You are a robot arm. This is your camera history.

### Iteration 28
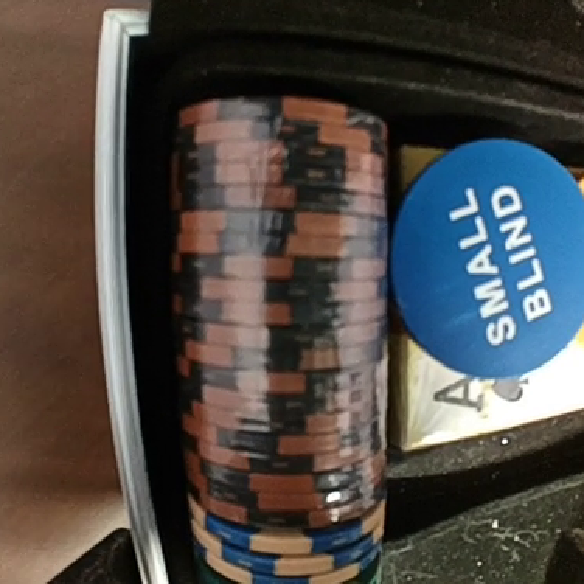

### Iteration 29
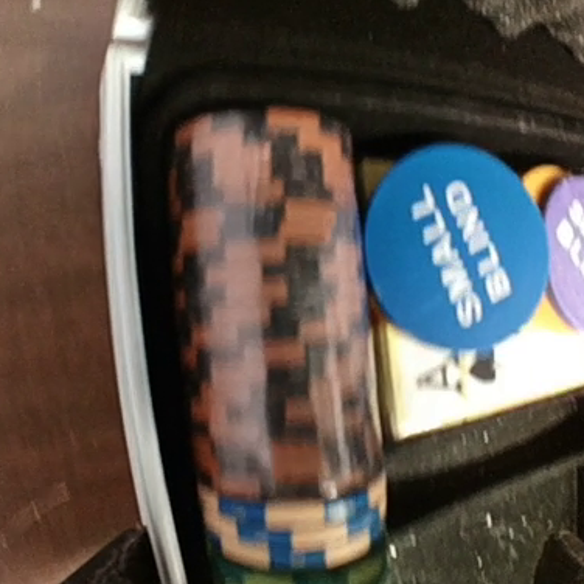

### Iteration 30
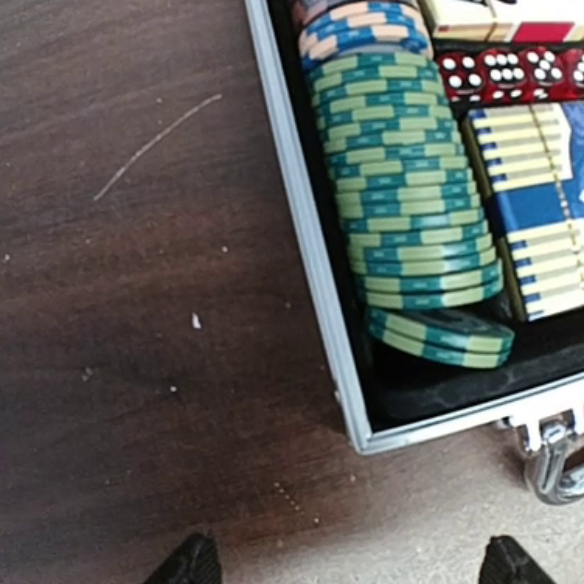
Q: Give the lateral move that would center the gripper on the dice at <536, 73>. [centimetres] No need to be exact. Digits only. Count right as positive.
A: +6
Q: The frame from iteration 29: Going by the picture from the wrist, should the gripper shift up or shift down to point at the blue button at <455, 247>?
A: up
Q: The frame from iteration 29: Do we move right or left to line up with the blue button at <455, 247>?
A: right
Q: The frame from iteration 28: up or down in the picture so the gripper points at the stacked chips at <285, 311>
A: up
